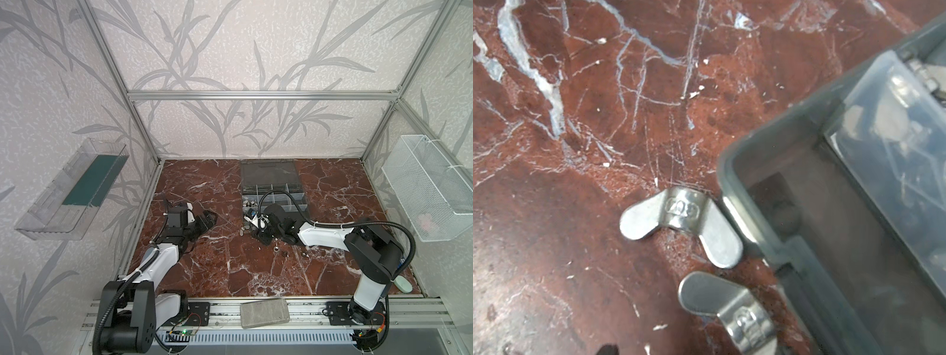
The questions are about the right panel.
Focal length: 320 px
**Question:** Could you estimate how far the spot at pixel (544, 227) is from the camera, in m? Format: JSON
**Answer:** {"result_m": 0.14}

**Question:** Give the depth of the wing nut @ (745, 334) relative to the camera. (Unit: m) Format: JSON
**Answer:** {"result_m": 0.12}

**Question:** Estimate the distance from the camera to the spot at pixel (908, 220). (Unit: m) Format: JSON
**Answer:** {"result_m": 0.14}

